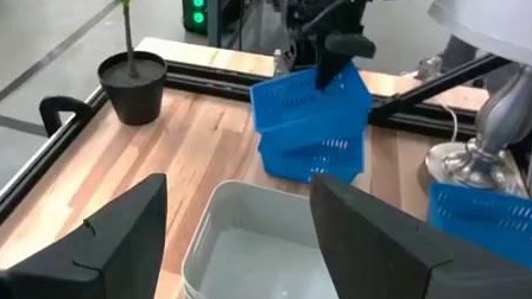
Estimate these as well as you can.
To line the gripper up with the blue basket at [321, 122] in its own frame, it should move 135 mm right and 114 mm down.
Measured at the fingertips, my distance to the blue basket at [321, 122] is 418 mm.
